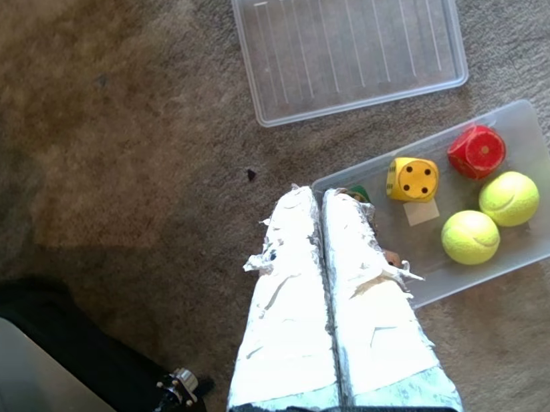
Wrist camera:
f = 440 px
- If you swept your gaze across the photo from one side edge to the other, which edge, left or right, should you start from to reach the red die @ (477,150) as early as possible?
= right
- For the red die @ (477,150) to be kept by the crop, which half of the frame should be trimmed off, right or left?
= left
